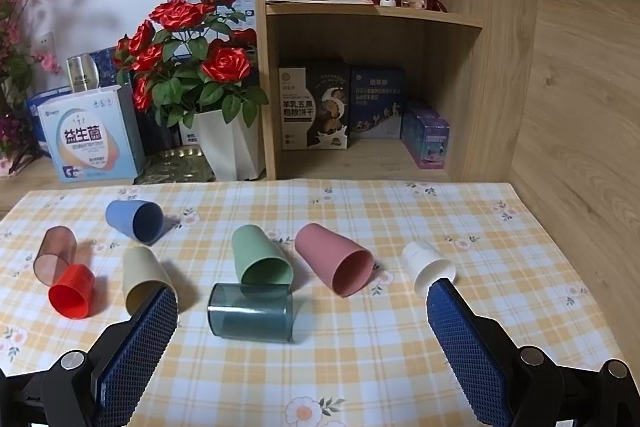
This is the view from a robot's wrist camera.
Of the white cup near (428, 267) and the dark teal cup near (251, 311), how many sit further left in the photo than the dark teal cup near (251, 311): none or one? None
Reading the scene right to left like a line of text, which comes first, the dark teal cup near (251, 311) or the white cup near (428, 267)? The white cup
